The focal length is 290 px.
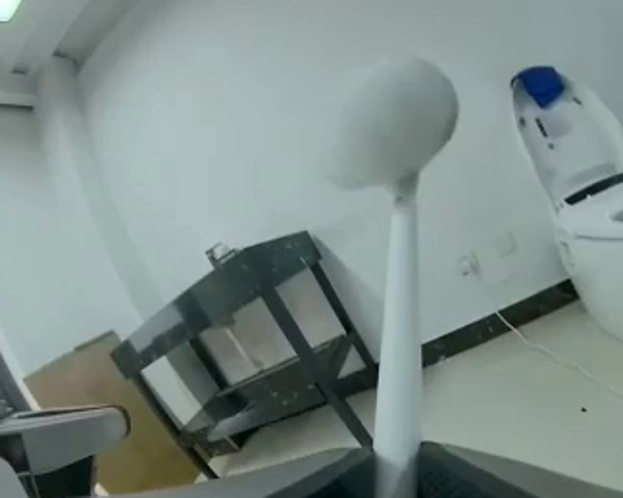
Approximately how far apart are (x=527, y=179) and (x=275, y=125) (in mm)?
1185

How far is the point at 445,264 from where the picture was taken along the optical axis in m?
1.230

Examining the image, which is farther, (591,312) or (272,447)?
(272,447)

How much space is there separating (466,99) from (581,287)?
94.3cm

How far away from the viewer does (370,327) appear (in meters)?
1.410

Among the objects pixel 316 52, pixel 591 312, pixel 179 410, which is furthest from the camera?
pixel 179 410

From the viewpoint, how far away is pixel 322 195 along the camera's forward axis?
4.559 feet

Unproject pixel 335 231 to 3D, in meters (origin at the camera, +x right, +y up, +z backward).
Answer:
(0.110, 0.083, -1.393)

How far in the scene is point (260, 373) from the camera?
1.527 m

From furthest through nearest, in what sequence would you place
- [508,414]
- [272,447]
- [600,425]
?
[272,447] > [508,414] > [600,425]

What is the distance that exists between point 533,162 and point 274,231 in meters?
1.199

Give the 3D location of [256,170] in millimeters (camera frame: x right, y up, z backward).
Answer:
(-274, 385, -1485)

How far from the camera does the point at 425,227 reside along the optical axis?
4.070ft

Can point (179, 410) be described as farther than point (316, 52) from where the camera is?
Yes

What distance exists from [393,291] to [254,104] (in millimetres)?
1529

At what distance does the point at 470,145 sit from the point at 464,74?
1.062 ft

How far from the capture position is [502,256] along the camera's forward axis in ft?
3.687

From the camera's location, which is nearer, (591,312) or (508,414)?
(508,414)

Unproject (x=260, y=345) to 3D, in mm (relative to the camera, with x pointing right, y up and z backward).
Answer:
(-298, -520, -1597)

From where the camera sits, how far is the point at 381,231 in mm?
1316

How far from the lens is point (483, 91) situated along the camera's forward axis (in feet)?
3.490

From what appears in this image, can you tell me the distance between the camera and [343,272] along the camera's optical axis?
1.411 metres

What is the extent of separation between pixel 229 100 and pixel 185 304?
1017mm
